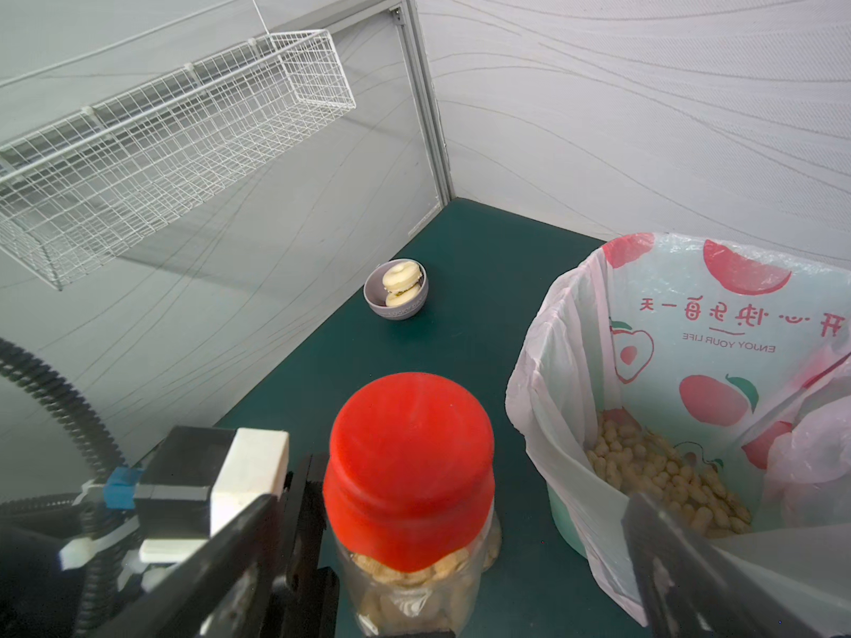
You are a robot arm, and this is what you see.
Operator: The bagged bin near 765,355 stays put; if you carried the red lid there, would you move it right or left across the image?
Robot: right
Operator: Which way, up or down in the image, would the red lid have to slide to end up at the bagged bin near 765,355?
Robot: up
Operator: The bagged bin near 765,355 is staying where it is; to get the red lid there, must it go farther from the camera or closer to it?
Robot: farther
